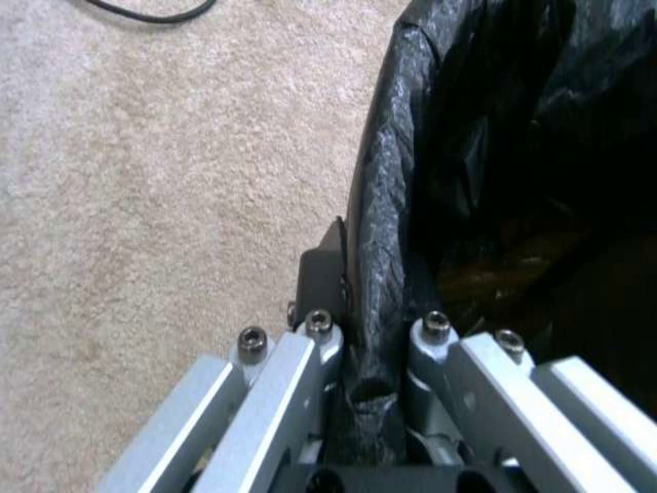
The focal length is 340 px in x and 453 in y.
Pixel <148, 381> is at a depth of three hundred ten millimetres.
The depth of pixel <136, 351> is three hundred sixteen millimetres.
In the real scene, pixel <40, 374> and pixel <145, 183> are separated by one hundred sixty-four millimetres, point to point.
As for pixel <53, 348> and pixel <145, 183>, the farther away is pixel <145, 183>.
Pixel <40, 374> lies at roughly three hundred three millimetres from the camera.
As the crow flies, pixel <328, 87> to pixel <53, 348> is three hundred fifty-nine millimetres.
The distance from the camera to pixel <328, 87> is four hundred twenty-seven millimetres.
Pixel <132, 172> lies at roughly three hundred sixty-five millimetres from the camera.
